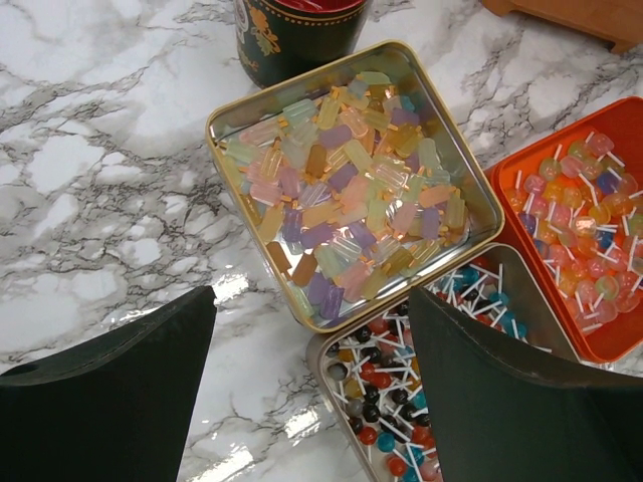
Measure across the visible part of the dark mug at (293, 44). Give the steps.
True size: about 9.7 cm
Opposite edges: (236, 44), (356, 44)
Size in the image = 356 - 236 = 120 px
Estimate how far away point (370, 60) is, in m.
0.333
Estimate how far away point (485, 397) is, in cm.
7.5
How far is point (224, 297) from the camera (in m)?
0.319
